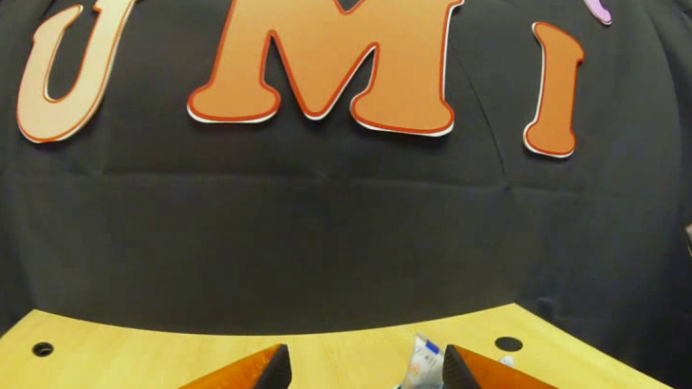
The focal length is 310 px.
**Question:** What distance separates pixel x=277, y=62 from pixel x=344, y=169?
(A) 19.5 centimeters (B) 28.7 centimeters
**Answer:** (A) 19.5 centimeters

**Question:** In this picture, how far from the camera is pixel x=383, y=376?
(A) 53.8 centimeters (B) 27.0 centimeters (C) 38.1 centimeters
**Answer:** (C) 38.1 centimeters

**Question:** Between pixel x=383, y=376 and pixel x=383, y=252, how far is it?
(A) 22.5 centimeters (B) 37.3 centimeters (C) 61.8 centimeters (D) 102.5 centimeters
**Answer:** (A) 22.5 centimeters

